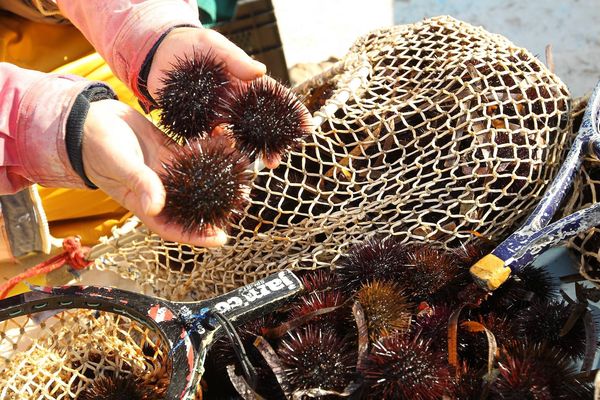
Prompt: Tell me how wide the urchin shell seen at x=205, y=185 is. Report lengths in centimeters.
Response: 7.8 centimeters

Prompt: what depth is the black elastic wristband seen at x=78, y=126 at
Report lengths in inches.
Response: 32.7 inches

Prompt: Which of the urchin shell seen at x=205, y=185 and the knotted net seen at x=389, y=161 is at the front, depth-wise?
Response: the urchin shell

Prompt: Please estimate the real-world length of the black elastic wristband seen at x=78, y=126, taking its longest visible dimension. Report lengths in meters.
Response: 0.076 meters

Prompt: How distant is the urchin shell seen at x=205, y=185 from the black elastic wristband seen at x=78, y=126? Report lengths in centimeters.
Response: 15.1 centimeters

